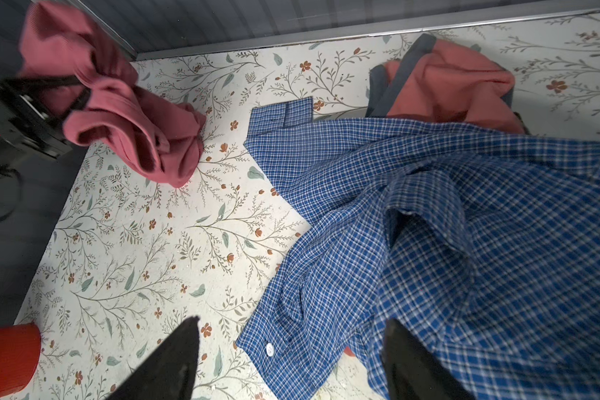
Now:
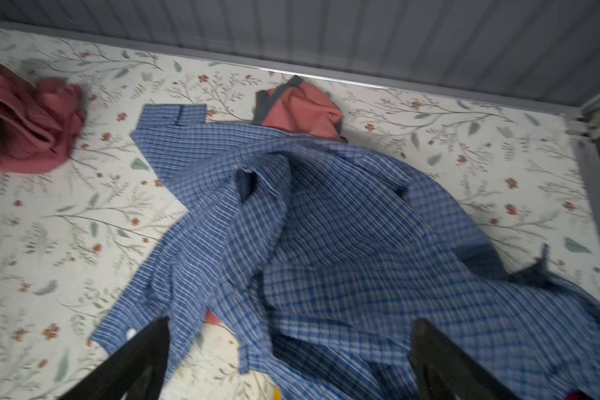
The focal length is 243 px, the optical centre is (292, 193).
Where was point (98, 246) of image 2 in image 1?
[231, 255]
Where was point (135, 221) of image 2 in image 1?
[258, 232]
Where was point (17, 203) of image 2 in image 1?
[169, 214]
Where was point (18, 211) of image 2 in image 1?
[171, 222]
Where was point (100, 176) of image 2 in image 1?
[224, 187]
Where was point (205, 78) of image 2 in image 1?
[308, 65]
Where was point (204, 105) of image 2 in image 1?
[310, 98]
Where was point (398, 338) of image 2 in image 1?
out of view
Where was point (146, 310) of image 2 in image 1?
[280, 328]
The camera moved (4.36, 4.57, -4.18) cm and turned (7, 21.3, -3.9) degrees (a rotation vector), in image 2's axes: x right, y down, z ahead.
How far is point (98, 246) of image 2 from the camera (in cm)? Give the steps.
Same point in image 1: (231, 255)
Lens distortion: small
Corrected for the turn = (231, 255) rotated by (-7, -21.3, 3.9) degrees = (107, 295)
Parallax in y = 295 − 246 = 49 px
Pixels from centre = 295 − 193 = 102 px
Depth = (focal length × move down − pixels from centre × move ahead) / parallax = (243 × 4.57 − 102 × (-4.18)) / 49 = (1110.51 − (-426.36)) / 49 = 1536.87 / 49 = 31.4 cm
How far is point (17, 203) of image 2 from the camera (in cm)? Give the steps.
Same point in image 1: (169, 214)
Lens distortion: small
Corrected for the turn = (169, 214) rotated by (-7, -21.3, 3.9) degrees = (13, 242)
Parallax in y = 242 − 203 = 39 px
Pixels from centre = 242 − 193 = 49 px
Depth = (focal length × move down − pixels from centre × move ahead) / parallax = (243 × 4.57 − 49 × (-4.18)) / 39 = (1110.51 − (-204.82)) / 39 = 1315.33 / 39 = 33.7 cm
